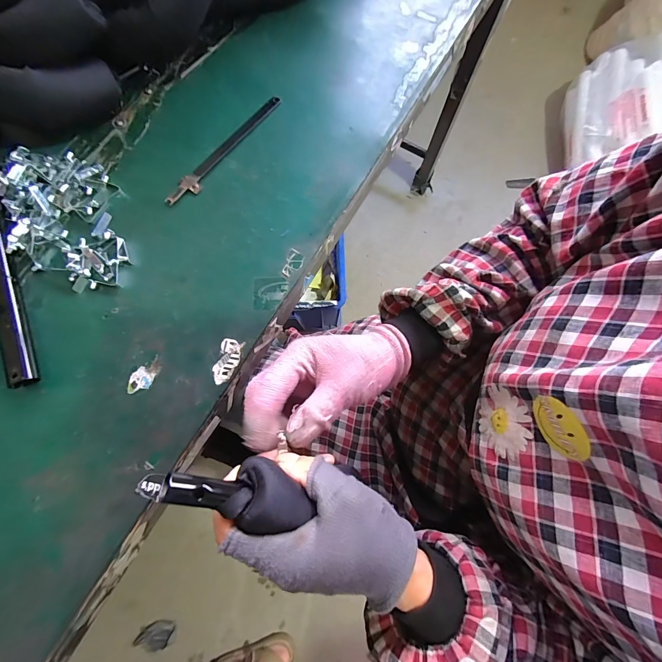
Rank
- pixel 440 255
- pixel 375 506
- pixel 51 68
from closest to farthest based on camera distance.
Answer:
pixel 375 506, pixel 51 68, pixel 440 255

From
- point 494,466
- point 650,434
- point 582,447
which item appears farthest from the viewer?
point 494,466

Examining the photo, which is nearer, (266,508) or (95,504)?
(266,508)

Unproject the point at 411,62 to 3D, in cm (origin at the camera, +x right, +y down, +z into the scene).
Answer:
(9.7, -32.5, 40.4)

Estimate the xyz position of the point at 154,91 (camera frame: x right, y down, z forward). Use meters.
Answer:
(-0.205, -0.278, 0.388)

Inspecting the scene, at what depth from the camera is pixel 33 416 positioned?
305 mm

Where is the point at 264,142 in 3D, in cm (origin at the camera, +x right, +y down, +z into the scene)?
(-7.4, -21.1, 37.3)

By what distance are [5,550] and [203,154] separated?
413 mm

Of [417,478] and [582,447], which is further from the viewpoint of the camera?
[417,478]

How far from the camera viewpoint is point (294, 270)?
1.110ft

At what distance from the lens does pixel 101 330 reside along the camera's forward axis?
32.3 centimetres

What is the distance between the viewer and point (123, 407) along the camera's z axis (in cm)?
30.7

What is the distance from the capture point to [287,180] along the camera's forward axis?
36.6cm

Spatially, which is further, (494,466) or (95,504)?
(95,504)

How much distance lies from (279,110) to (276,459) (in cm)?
37.1

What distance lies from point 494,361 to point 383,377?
3.43 inches

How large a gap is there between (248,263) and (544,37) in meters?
1.889

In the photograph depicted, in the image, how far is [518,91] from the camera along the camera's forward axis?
4.730 ft

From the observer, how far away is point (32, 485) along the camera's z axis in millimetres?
292

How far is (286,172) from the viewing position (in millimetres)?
367

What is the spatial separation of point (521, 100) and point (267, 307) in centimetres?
171.8

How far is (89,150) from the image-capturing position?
1.206 ft

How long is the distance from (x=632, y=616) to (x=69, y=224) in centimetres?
51.0
